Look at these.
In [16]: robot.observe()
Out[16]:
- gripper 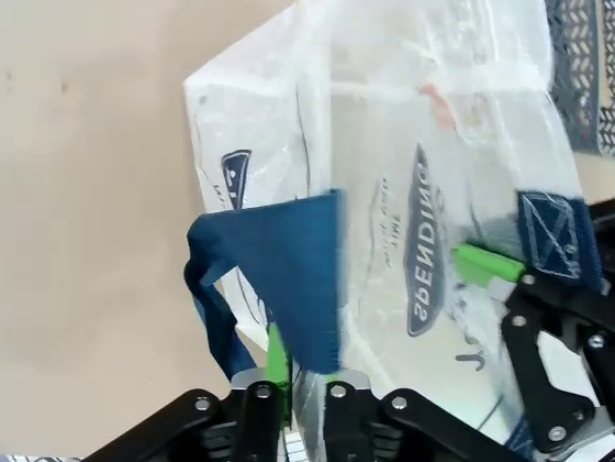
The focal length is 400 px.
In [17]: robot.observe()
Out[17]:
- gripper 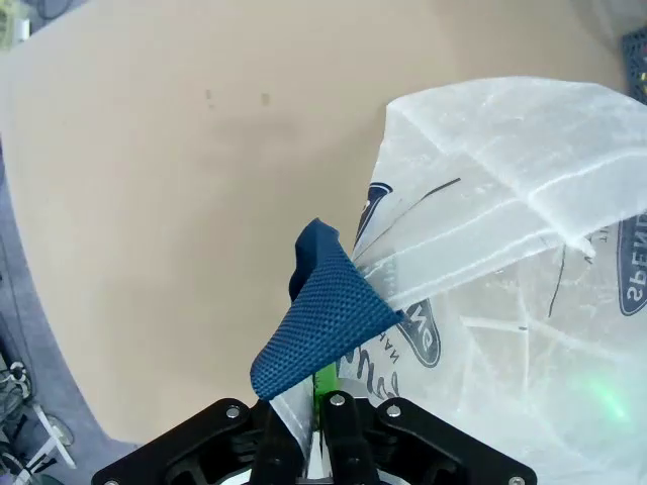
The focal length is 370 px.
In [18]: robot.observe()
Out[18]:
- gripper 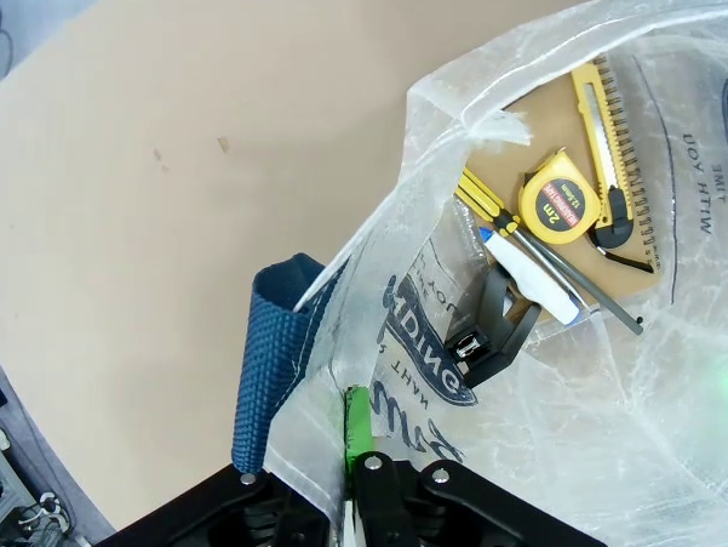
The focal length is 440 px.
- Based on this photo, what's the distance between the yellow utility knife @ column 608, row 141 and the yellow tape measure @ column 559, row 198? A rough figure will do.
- 0.07 meters.
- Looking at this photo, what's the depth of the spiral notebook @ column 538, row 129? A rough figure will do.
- 0.31 meters.
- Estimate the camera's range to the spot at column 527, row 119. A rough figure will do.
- 0.31 meters.
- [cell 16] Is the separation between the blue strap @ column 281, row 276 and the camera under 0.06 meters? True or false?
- False.
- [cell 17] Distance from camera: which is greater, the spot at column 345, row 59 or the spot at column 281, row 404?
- The spot at column 345, row 59.
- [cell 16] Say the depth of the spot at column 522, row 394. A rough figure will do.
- 0.11 meters.
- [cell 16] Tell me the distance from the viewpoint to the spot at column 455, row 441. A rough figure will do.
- 0.08 meters.
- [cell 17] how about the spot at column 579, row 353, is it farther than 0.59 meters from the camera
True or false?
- False.
